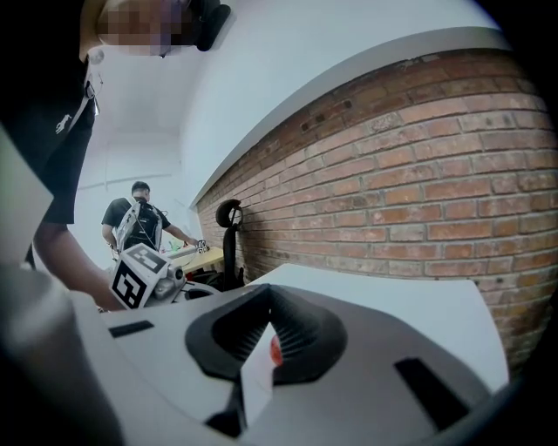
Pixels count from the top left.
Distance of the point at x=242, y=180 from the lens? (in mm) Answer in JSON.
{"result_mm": 856}

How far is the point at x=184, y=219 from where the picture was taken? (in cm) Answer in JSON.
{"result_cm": 188.3}

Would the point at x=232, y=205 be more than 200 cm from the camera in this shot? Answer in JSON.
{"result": false}

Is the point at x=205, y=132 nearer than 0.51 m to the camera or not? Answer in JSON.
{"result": false}

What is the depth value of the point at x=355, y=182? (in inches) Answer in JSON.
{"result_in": 15.4}

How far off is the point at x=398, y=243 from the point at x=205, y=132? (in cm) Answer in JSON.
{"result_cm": 138.8}

